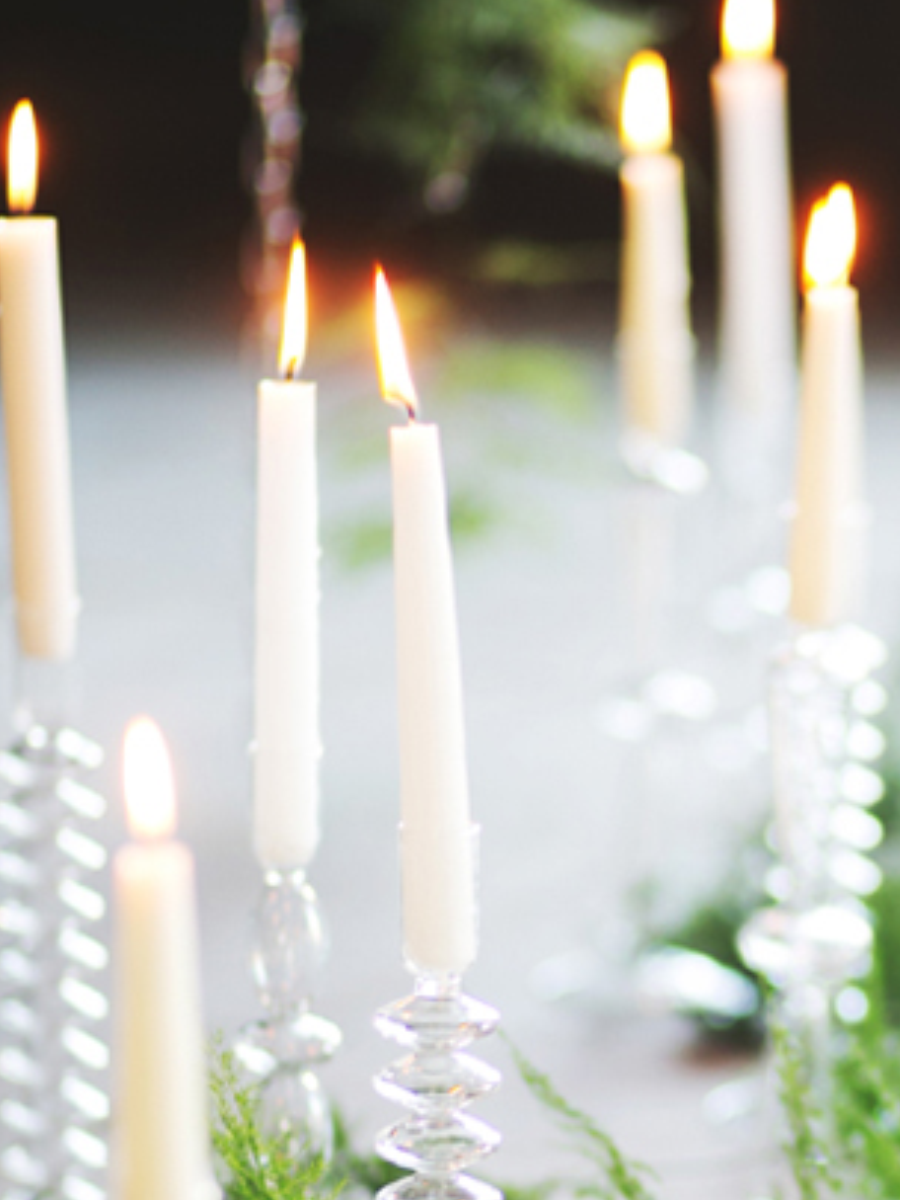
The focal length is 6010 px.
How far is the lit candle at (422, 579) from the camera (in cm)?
166.7
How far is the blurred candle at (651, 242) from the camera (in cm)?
227.3
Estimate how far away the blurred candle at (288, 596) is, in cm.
175.4
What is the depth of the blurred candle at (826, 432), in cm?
194.4
